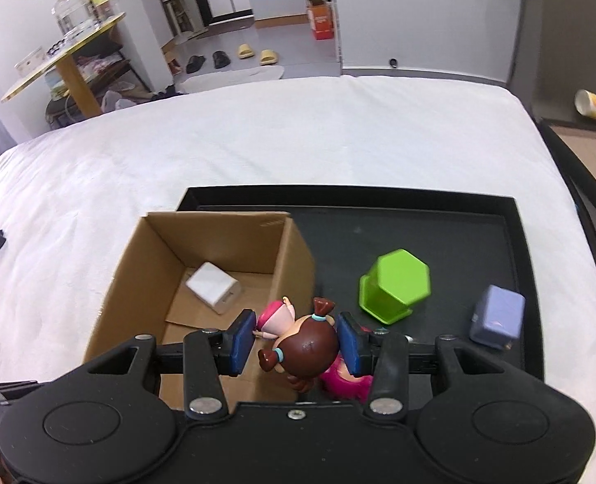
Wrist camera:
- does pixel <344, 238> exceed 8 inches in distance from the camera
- Yep.
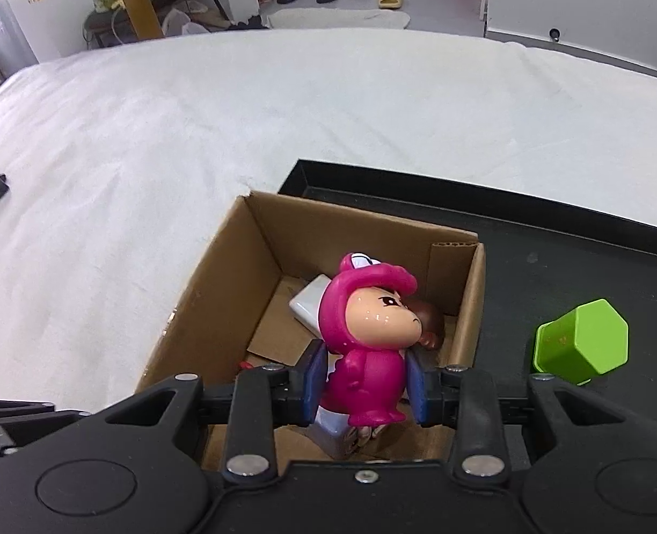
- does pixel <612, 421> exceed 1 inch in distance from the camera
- Yep.
